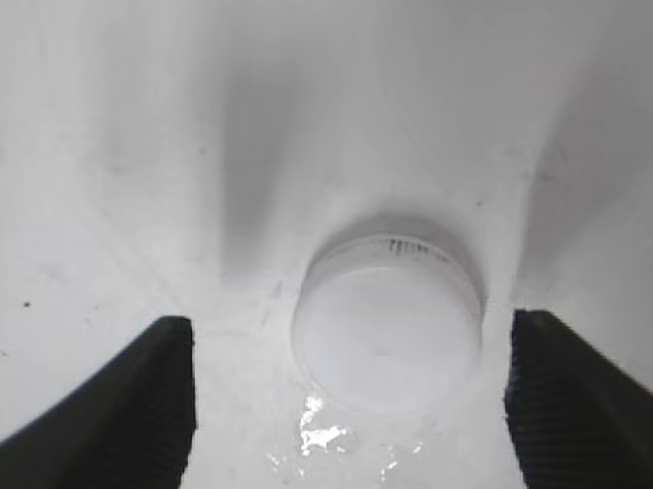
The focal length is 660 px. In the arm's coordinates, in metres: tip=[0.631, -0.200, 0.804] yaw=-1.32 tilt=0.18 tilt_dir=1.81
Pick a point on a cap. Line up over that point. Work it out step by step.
Cap: at (386, 321)
Spot straight below the gripper: (362, 329)
Gap right in the picture ≈ 0.005 m
Gap up in the picture ≈ 0.002 m
Picture right, in the arm's axes = (cos(yaw), sin(yaw)) = (cos(-1.32), sin(-1.32)) = (0.248, -0.969)
Picture up, in the arm's axes = (-sin(yaw), cos(yaw)) = (0.969, 0.248)
Move = gap right * picture right + gap up * picture up = 0.005 * (0.248, -0.969) + 0.002 * (0.969, 0.248) = (0.003, -0.004) m
New position = tip + move = (0.631, -0.200) + (0.003, -0.004) = (0.634, -0.204) m
Length of the move = sqrt(0.003^2 + (-0.004)^2) = 0.005 m
Lined up before the move (within 0.02 m)? 0.005 < 0.02, so yes
